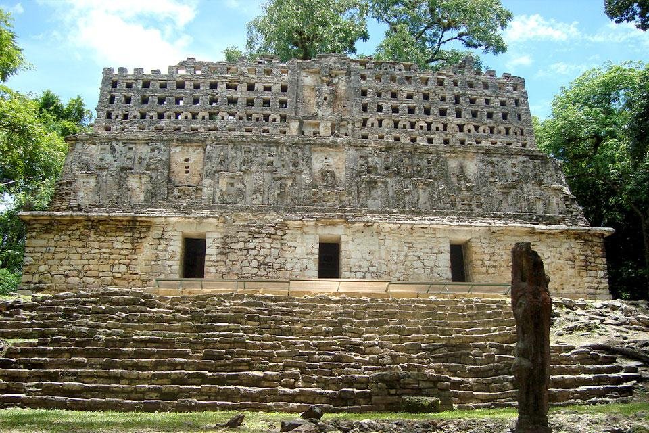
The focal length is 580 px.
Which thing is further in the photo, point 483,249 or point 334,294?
point 483,249

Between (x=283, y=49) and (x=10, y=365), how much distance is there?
22.3 metres

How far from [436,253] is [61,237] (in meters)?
12.5

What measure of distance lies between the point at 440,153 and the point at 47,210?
46.8 feet

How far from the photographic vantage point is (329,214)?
20203 millimetres

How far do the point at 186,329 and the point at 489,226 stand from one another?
11572 millimetres

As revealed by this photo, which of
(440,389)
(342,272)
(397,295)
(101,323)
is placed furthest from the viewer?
(342,272)

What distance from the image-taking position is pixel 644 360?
40.6ft

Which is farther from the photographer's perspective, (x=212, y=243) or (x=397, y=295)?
(x=212, y=243)

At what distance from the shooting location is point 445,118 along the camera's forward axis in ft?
77.4

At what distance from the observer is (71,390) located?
10.9 m

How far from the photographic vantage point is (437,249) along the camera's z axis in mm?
19953

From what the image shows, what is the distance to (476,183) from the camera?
2188 centimetres

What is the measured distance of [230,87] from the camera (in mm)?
23500

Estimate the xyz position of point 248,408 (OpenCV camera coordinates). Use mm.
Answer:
(-1369, 3449, 10492)

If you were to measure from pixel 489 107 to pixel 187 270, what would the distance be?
1379cm

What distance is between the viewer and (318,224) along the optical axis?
1977 cm

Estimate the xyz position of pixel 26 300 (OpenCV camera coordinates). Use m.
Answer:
(-8.17, 2.31, 15.98)

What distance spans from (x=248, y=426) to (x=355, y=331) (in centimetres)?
443

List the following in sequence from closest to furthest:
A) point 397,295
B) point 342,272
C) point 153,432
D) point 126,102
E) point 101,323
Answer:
point 153,432 < point 101,323 < point 397,295 < point 342,272 < point 126,102

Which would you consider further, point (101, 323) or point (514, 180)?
point (514, 180)

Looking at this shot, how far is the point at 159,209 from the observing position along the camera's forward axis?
789 inches

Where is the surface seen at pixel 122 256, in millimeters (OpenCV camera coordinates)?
(-6582, 1290, 19016)
